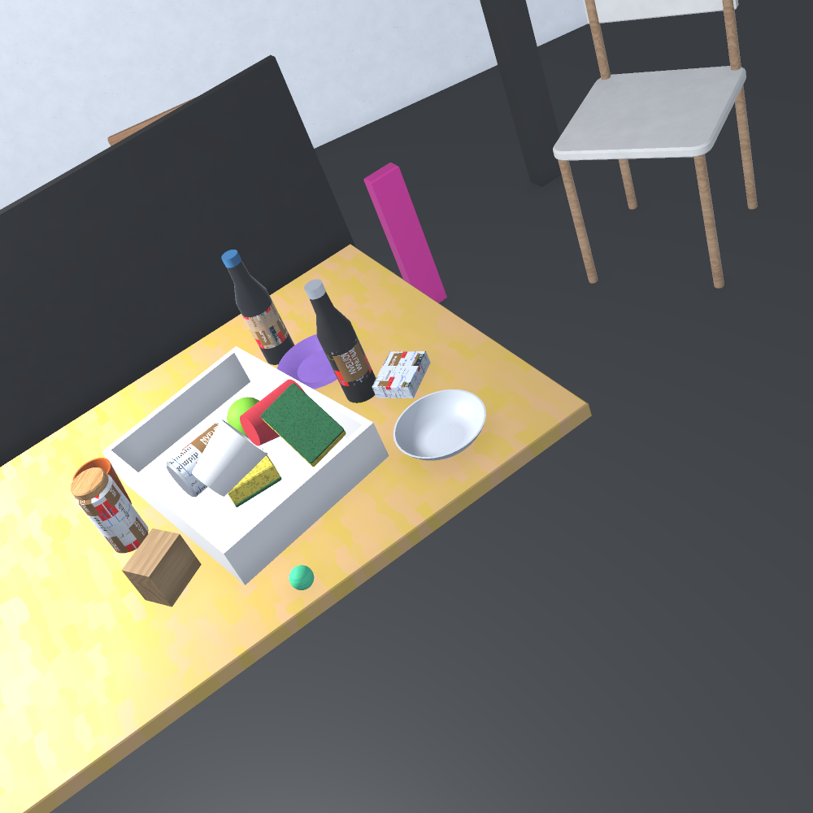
What's the distance to the point at (x=249, y=632) from the camera position? [m] Answer in JSON. -> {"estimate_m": 1.45}
what's the real distance the point at (x=249, y=632) to the cup @ (x=227, y=459)
[m] Answer in JSON. -> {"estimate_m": 0.27}
What's the depth of the box @ (x=401, y=375) in this frame? [m] Answer in JSON. -> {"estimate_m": 1.72}
